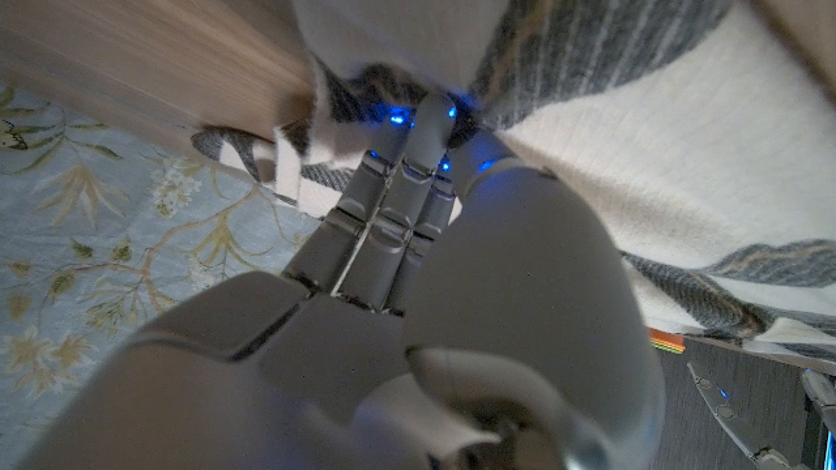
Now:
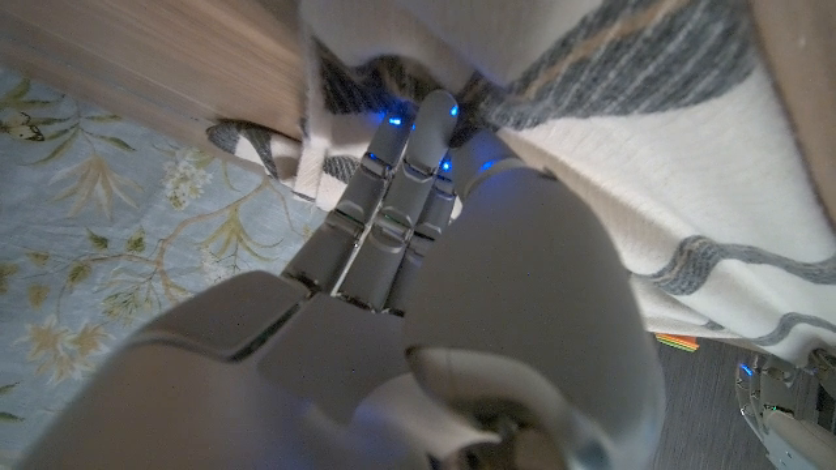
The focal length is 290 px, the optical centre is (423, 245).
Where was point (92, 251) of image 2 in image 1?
[75, 260]
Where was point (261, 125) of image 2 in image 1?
[243, 131]
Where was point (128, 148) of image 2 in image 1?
[114, 156]
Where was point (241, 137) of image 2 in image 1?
[224, 143]
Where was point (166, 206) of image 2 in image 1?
[153, 215]
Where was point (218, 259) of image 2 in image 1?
[206, 267]
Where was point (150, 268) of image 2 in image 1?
[136, 277]
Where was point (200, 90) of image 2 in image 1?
[184, 98]
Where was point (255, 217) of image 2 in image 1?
[244, 224]
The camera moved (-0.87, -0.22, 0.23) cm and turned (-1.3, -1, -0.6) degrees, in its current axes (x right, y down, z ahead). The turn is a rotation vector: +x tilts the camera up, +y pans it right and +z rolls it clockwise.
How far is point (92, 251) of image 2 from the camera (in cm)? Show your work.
In image 1: (75, 260)
Lens distortion: small
Corrected for the turn = (75, 260) rotated by (1.3, 1, 0.6) degrees = (87, 250)
Shift in x = 87 - 92 = -5 px, too small to triangulate
Depth by eye ≈ 49.3 cm
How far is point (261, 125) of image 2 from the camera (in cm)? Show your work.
In image 1: (243, 131)
Lens distortion: small, but non-square pixels can throw off triangulation
Depth by eye ≈ 26.8 cm
